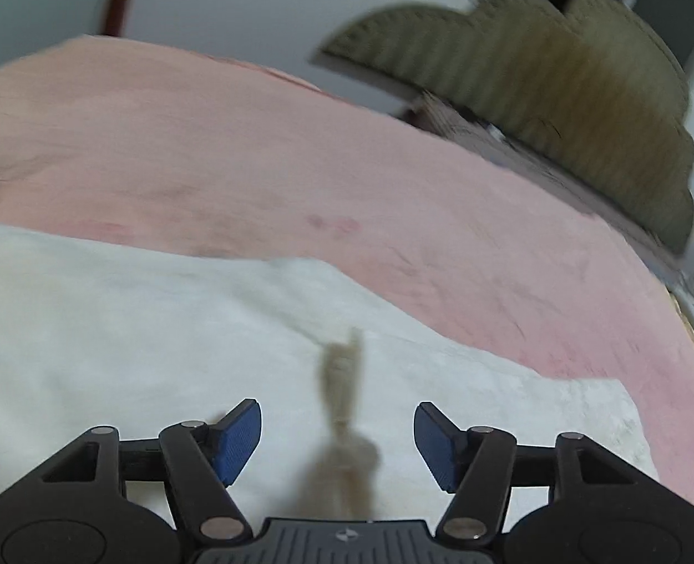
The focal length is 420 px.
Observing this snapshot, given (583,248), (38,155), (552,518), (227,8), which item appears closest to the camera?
(552,518)

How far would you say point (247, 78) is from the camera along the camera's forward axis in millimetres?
564

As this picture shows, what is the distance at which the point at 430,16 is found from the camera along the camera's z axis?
4.126 ft

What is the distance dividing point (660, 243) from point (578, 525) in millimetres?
2580

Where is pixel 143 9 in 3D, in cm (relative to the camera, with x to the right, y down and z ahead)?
(-76.6, -105.8, 119.1)

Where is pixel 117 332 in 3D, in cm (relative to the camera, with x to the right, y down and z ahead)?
(-10.6, 2.2, 17.0)

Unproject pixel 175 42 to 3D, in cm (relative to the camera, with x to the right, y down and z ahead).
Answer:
(-64.9, -92.7, 130.0)

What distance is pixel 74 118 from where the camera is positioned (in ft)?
1.021

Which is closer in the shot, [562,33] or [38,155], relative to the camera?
[38,155]

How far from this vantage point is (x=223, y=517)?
0.062 m

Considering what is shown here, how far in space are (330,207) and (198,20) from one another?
4.520 feet

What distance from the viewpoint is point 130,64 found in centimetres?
45.3

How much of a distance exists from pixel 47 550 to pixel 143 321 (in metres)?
0.148

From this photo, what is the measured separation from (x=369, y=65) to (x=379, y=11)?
0.699ft

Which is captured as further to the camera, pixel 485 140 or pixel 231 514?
pixel 485 140

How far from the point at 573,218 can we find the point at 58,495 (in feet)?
3.026

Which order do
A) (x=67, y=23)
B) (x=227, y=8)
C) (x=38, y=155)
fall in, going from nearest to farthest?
(x=38, y=155)
(x=67, y=23)
(x=227, y=8)

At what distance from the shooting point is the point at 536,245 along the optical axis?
1.810 ft

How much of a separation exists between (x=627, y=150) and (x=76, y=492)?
2.168 m

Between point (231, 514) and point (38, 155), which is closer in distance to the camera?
point (231, 514)

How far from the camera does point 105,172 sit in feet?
0.916

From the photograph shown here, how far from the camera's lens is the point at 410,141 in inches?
25.26

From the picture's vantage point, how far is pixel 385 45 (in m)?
1.320
